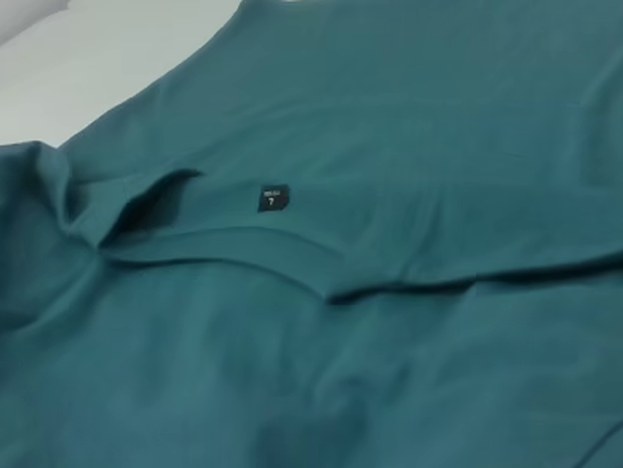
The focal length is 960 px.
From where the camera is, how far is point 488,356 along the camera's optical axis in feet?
1.107

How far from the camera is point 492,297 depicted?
36.3 cm

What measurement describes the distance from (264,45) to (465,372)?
40.4 centimetres

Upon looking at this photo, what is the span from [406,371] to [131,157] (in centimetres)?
30.6

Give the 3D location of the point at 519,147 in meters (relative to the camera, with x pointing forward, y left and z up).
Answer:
(0.435, -0.093, 0.039)

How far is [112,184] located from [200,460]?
24.2cm

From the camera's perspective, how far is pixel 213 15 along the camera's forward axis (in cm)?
79.3

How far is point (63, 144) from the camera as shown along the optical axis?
2.138 feet

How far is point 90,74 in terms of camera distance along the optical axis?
2.587 feet

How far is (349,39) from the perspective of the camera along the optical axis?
63.4 cm

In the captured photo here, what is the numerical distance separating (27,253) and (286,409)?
0.210m

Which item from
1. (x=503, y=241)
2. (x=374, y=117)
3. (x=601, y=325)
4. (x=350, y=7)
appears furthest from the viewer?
(x=350, y=7)

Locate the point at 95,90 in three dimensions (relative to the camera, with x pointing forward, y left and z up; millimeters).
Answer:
(752, 170, 113)

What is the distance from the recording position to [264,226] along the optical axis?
18.24 inches

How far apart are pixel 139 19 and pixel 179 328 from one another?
51.9 cm

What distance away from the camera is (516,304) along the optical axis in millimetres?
355

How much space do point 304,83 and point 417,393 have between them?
0.998ft

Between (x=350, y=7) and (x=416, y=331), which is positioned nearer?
(x=416, y=331)

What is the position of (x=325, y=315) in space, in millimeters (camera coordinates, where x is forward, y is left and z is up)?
(392, -5, -33)

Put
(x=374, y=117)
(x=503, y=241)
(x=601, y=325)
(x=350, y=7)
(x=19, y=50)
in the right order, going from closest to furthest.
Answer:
(x=601, y=325)
(x=503, y=241)
(x=374, y=117)
(x=350, y=7)
(x=19, y=50)

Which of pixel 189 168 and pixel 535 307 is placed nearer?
pixel 535 307

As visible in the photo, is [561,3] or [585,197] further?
[561,3]

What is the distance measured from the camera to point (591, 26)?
505 millimetres
